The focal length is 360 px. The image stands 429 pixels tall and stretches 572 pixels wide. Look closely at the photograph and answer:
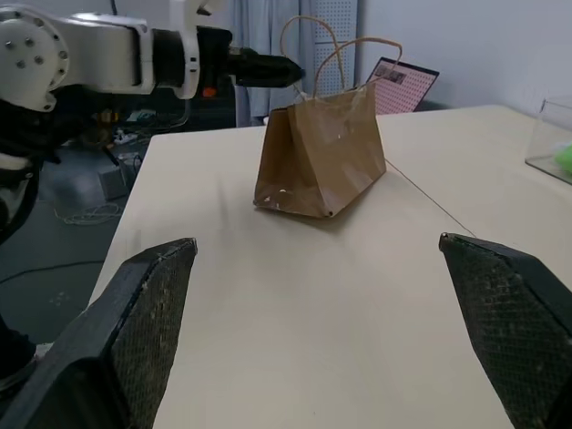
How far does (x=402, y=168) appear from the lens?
20.47 inches

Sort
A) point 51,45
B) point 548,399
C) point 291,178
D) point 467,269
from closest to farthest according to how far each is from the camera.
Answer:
point 548,399, point 467,269, point 51,45, point 291,178

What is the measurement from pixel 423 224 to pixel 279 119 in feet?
0.640

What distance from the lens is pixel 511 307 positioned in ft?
0.236

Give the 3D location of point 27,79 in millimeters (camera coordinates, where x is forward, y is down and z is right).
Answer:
(244, -94, -179)

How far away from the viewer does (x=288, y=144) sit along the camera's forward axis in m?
0.397

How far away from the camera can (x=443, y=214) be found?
1.353 ft

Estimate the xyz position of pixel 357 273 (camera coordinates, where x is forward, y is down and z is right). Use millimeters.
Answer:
(325, 54, 65)

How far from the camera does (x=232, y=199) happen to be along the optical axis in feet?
1.453

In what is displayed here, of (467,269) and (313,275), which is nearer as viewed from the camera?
(467,269)

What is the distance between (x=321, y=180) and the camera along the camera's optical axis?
384 millimetres

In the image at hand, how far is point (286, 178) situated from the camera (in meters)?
0.409

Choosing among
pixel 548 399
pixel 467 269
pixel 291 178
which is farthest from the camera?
pixel 291 178

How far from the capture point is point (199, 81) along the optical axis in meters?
0.308

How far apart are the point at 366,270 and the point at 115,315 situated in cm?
28.8

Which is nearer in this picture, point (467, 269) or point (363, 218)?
point (467, 269)

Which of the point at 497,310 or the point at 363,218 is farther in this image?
the point at 363,218

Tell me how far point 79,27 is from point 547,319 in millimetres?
311

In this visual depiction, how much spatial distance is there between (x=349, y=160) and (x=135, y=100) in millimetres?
244

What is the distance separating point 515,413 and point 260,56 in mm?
308

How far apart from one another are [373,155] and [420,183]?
0.236 feet

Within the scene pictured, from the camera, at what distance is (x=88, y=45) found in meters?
0.261

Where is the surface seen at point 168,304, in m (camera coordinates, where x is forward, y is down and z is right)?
(0.081, 0.020, -0.026)
